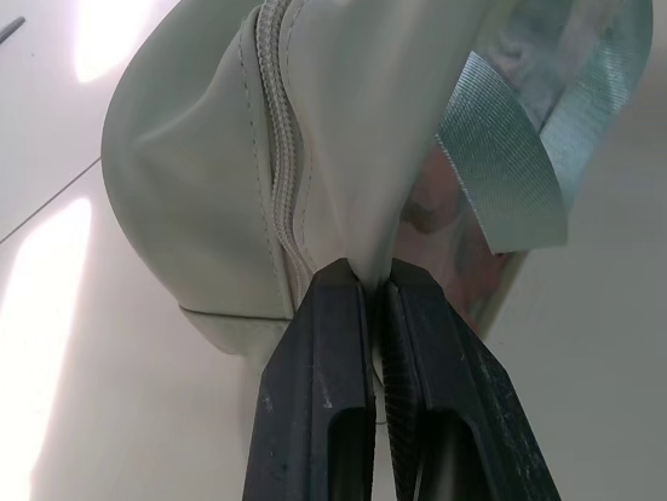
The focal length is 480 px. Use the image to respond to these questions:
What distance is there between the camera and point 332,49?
8.8 cm

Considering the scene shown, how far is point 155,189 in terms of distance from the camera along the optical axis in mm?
126

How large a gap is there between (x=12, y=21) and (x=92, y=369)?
15.03 inches

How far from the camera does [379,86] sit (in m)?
0.08

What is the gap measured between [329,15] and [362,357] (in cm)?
6.3

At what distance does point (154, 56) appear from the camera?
0.12 m

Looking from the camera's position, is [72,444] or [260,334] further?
[72,444]

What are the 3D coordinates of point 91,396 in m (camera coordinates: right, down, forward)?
(-0.108, 0.065, 0.212)

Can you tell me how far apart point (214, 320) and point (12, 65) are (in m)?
0.36

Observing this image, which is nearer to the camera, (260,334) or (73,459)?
(260,334)

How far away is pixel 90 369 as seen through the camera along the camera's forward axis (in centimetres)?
21.9

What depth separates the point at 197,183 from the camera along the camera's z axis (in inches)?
4.74

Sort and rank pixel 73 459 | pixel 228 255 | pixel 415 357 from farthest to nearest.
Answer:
pixel 73 459 → pixel 228 255 → pixel 415 357

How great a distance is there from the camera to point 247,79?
0.10 metres

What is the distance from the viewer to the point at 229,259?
0.13 m

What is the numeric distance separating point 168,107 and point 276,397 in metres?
0.09

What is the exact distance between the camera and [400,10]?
8.0 cm

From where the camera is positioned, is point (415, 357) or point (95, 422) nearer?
point (415, 357)

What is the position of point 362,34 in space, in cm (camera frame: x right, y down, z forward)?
(0.5, -3.9, 8.5)

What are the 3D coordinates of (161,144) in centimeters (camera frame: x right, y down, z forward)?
(-4.3, -2.7, 11.9)

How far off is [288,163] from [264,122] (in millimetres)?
10

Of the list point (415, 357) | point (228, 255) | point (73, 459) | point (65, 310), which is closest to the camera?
point (415, 357)

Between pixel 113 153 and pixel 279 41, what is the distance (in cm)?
6.0
